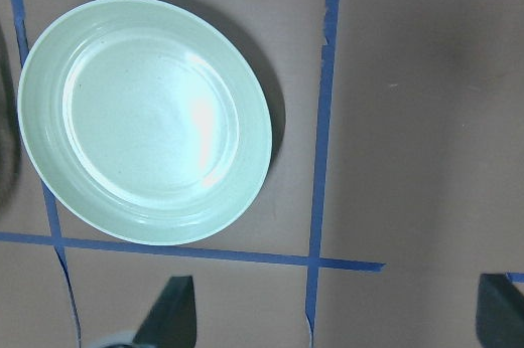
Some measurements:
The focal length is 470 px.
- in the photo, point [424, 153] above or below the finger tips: above
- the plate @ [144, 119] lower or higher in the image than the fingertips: higher
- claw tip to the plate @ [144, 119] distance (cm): 27.1
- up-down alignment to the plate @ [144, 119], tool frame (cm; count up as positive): 3.4
